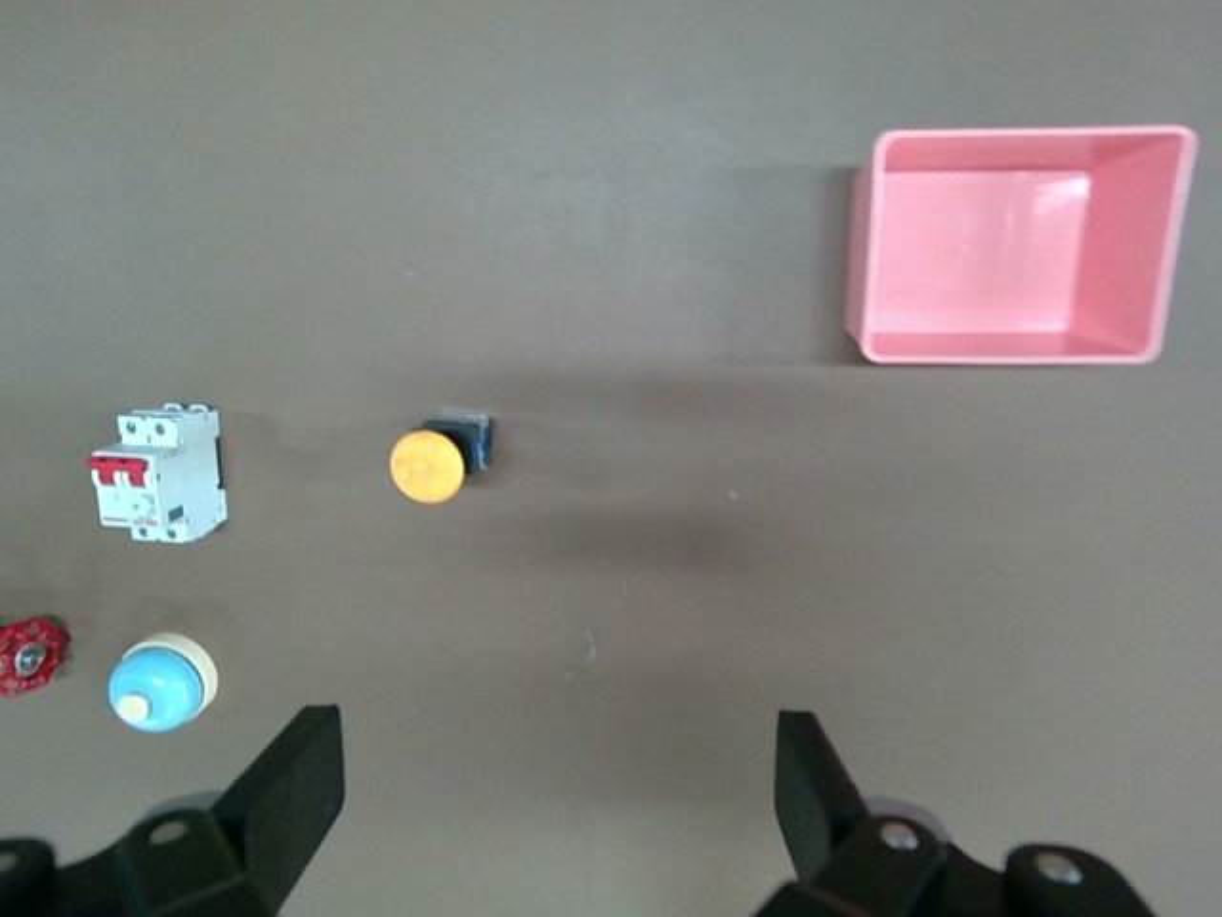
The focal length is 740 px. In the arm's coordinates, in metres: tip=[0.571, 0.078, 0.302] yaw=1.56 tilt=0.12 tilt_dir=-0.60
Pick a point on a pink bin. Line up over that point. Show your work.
Pink bin: pixel (1014, 266)
Spot straight below the gripper: (625, 453)
Offset right in the image ≈ 0.226 m
Offset up in the image ≈ 0.109 m
Image right, in the arm's axes = (cos(yaw), sin(yaw)) = (cos(1.56), sin(1.56)) = (0.011, 1.000)
Image up, in the arm's axes = (-sin(yaw), cos(yaw)) = (-1.000, 0.011)
Move = offset right × image right + offset up × image up = 0.226 × (0.011, 1.000) + 0.109 × (-1.000, 0.011) = (-0.107, 0.227) m
Target = tip + move = (0.571, 0.078) + (-0.107, 0.227) = (0.464, 0.305) m
Length of the move = √((-0.107)² + 0.227²) = 0.251 m
Lined up already (within 0.02 m)? 0.251 ≥ 0.02, so no
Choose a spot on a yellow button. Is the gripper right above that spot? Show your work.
Yellow button: pixel (434, 463)
Spot straight below the gripper: (625, 453)
Offset right in the image ≈ -0.096 m
Offset up in the image ≈ 0.011 m
Image right, in the arm's axes = (cos(yaw), sin(yaw)) = (cos(1.56), sin(1.56)) = (0.011, 1.000)
Image up, in the arm's axes = (-sin(yaw), cos(yaw)) = (-1.000, 0.011)
Move = offset right × image right + offset up × image up = -0.096 × (0.011, 1.000) + 0.011 × (-1.000, 0.011) = (-0.012, -0.096) m
Target = tip + move = (0.571, 0.078) + (-0.012, -0.096) = (0.559, -0.018) m
Length of the move = √((-0.012)² + (-0.096)²) = 0.097 m
Lined up (within 0.02 m)? 0.097 ≥ 0.02, so no
